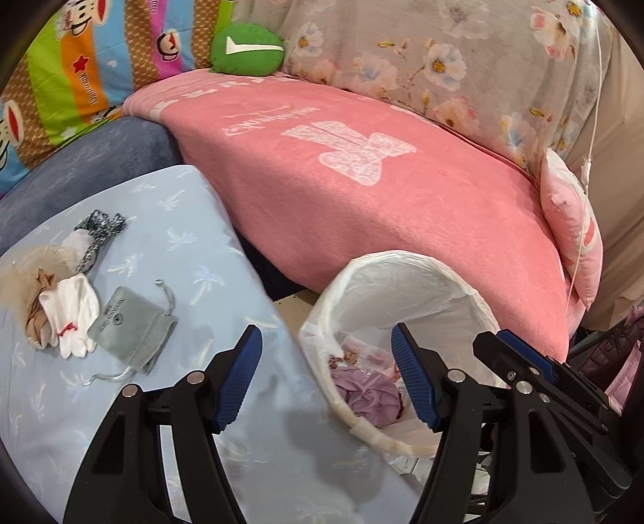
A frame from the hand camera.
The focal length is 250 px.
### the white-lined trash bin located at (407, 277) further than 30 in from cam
No.

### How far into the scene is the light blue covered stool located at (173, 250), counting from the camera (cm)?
Approximately 27.0 cm.

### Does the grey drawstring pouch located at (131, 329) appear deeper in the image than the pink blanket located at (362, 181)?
No.

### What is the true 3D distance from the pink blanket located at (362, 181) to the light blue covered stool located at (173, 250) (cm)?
Approximately 28.9 cm.

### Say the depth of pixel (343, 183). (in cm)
Approximately 35.7 cm.

